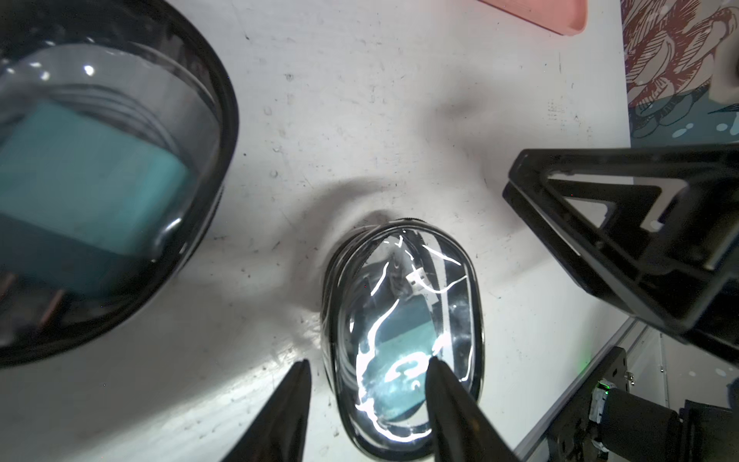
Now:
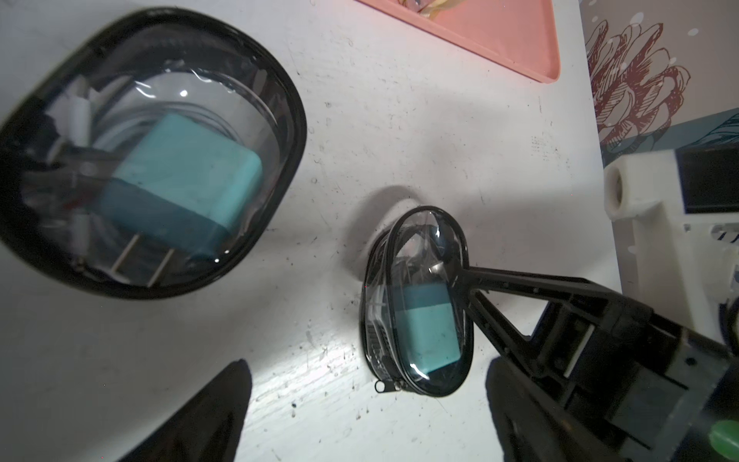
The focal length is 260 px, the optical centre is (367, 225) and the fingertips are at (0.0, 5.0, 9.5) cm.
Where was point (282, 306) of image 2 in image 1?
[238, 326]
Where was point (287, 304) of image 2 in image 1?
[245, 323]
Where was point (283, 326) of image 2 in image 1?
[241, 347]
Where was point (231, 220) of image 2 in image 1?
[135, 245]
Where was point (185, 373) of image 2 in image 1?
[121, 412]
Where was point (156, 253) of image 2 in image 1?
[37, 297]
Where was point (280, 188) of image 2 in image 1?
[204, 197]
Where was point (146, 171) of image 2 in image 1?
[6, 188]
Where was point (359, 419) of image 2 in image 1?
[337, 436]
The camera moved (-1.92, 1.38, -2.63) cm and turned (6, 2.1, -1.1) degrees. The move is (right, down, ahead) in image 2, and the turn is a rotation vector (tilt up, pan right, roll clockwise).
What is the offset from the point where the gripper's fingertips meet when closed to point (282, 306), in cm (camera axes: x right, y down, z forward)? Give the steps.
In image 1: (238, 326)
Lens distortion: small
With the camera's turn undone = (238, 326) rotated by (-6, -2.1, 1.1) degrees = (217, 358)
Disparity in x = 217 - 282 = -65 px
Pixels from centre = 217 - 367 = -150 px
Depth = (focal length × move right - pixels from centre × move ahead) / disparity = (260 × (-1.92) - (-150) × (-2.63)) / (-65) = (-499.2 - 394.5) / (-65) = -893.7 / (-65) = 13.7 cm
Right of the camera ≈ -4.5 cm
Down from the camera ≈ 4.0 cm
From the fingertips = (right, down, depth) - fingertips = (-4.5, 4.0, 13.7) - (0.0, 5.0, 9.5) = (-4.5, -1.0, 4.2) cm
Between the fingers? no
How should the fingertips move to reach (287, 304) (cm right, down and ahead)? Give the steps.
In image 1: (245, 323)
Lens distortion: small
With the camera's turn undone = (245, 323) rotated by (-6, -2.1, 1.1) degrees = (225, 355)
Disparity in x = 225 - 287 = -62 px
Pixels from centre = 225 - 367 = -142 px
Depth = (focal length × move right - pixels from centre × move ahead) / disparity = (260 × (-1.92) - (-142) × (-2.63)) / (-62) = (-499.2 - 373.46) / (-62) = -872.66 / (-62) = 14.1 cm
Right of the camera ≈ -4.3 cm
Down from the camera ≈ 4.0 cm
From the fingertips = (right, down, depth) - fingertips = (-4.3, 4.0, 14.1) - (0.0, 5.0, 9.5) = (-4.3, -1.0, 4.6) cm
Between the fingers? no
